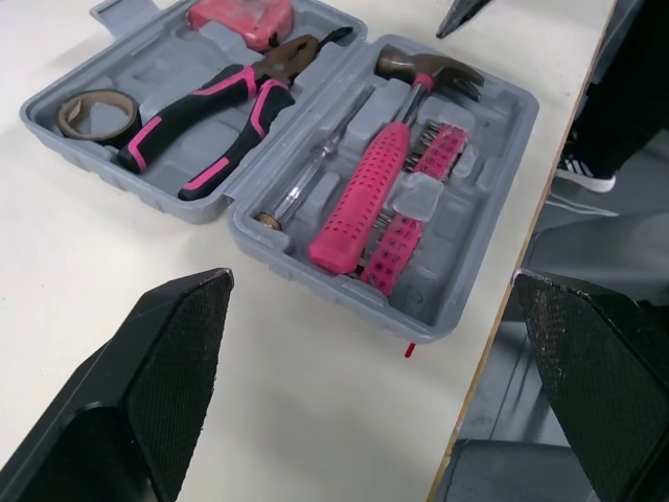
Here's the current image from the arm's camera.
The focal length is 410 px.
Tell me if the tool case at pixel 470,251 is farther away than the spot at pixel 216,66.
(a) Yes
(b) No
b
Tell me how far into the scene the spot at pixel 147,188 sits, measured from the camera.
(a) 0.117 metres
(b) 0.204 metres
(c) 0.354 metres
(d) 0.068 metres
b
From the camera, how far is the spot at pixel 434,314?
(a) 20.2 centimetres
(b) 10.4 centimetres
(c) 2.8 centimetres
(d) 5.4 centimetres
a
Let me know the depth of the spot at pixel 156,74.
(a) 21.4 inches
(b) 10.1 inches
b
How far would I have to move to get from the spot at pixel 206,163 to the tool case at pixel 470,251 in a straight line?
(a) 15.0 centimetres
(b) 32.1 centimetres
a
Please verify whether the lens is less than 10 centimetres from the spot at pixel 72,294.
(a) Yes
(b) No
b
